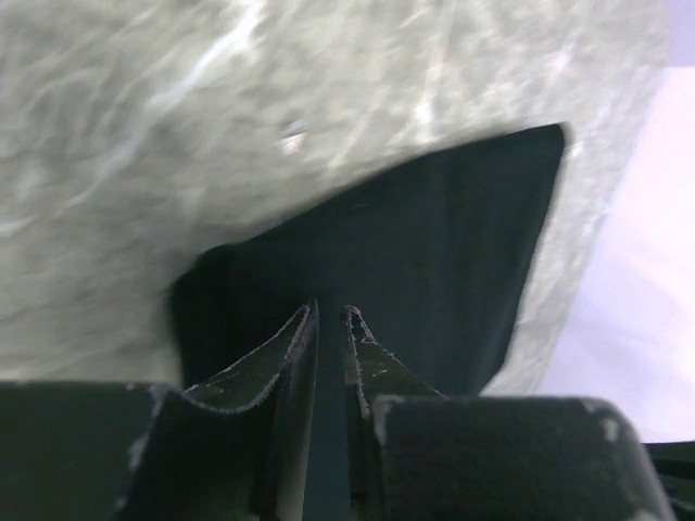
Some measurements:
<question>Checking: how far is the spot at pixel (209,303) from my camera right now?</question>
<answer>Its depth is about 15.6 centimeters.</answer>
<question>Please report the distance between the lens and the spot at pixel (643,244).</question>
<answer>60.9 centimeters or so.</answer>
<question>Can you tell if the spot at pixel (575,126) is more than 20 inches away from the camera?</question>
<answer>No</answer>
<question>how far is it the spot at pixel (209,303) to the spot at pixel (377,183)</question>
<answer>It comes to 9.8 centimeters.</answer>
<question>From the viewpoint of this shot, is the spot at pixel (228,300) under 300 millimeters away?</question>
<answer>Yes</answer>
